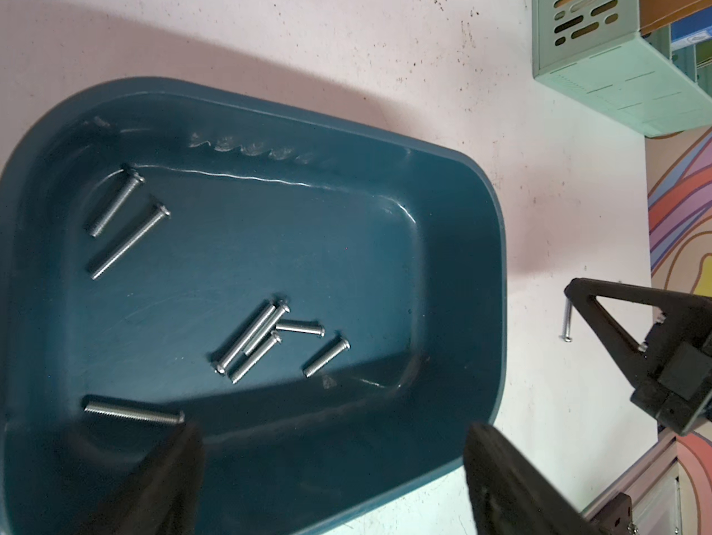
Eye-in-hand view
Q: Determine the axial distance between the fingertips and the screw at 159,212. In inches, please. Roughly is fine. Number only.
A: 4
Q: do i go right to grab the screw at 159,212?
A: No
